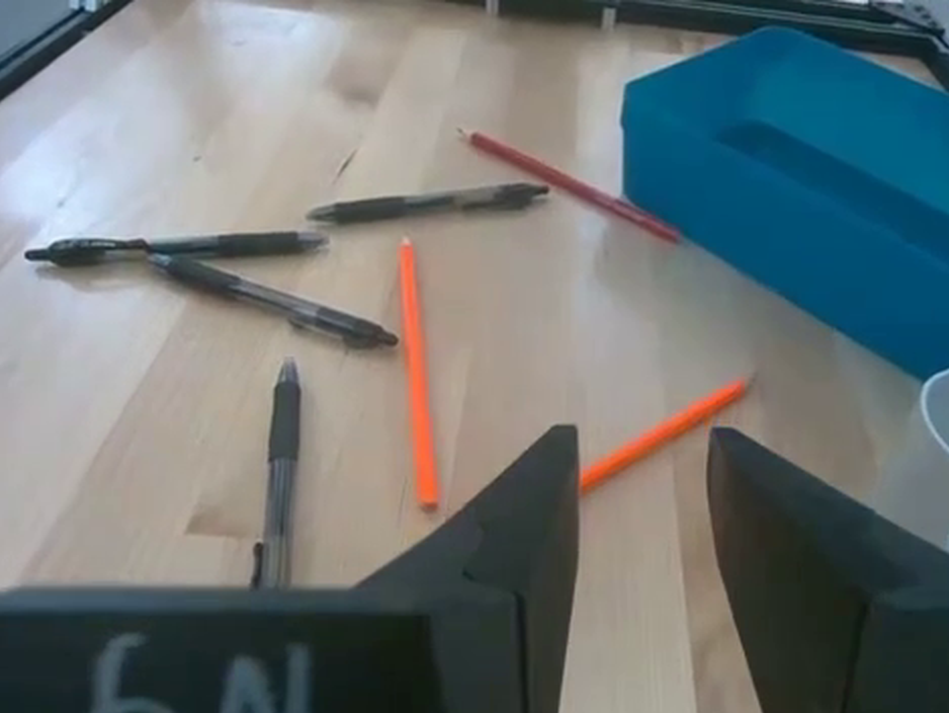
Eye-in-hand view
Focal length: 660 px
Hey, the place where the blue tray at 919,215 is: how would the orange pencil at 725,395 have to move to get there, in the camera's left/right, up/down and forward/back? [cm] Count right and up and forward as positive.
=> 16.3, 11.6, 13.1
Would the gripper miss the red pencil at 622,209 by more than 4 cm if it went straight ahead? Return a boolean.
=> false
